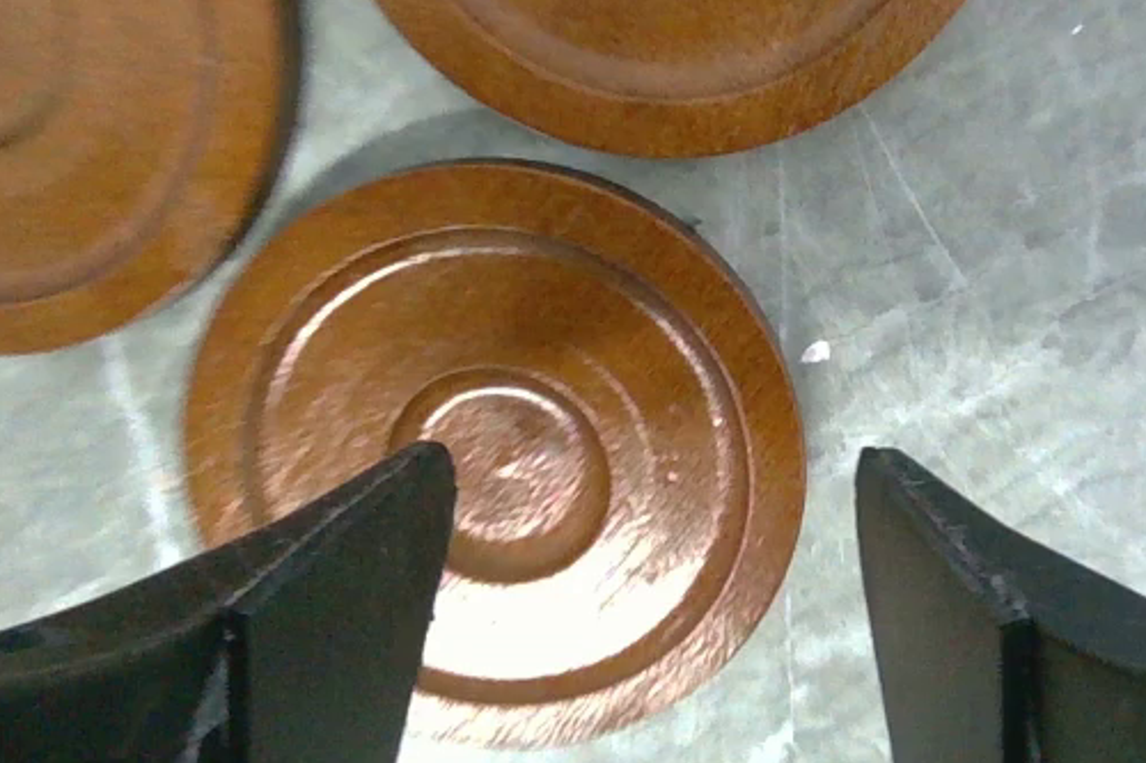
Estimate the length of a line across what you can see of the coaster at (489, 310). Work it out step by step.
Physical size: about 10.8 cm
Edge pixels: (280, 236), (739, 645)
Size in pixels = sqrt((739 - 280)^2 + (645 - 236)^2) = 615 px
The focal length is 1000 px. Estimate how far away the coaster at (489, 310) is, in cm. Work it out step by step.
Depth = focal length * physical size / size in pixels = 1000 * 10.8 / 615 = 17.6 cm
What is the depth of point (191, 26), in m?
0.156
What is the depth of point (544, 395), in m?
0.174
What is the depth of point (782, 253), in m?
0.174
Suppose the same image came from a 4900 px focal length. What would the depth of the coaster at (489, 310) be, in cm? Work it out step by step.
Depth = focal length * physical size / size in pixels = 4900 * 10.8 / 615 = 86.0 cm
